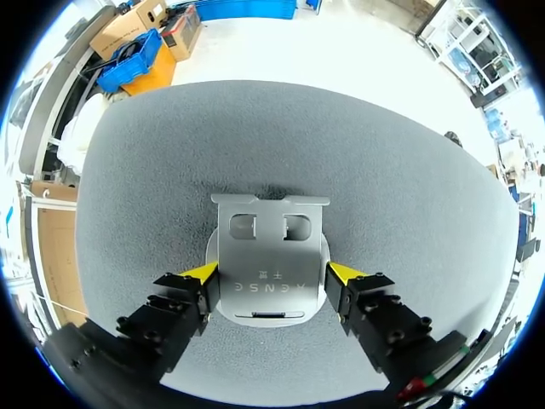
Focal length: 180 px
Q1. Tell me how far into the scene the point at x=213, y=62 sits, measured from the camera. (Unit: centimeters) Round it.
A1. roughly 94 cm

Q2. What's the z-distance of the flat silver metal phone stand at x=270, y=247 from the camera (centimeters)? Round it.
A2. roughly 10 cm

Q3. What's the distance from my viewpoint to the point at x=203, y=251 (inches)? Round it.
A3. roughly 4 in

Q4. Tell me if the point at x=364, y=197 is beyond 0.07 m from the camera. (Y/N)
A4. Y

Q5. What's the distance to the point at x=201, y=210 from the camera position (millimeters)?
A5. roughly 112 mm

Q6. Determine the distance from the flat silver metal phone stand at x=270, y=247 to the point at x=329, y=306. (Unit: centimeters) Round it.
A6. roughly 7 cm

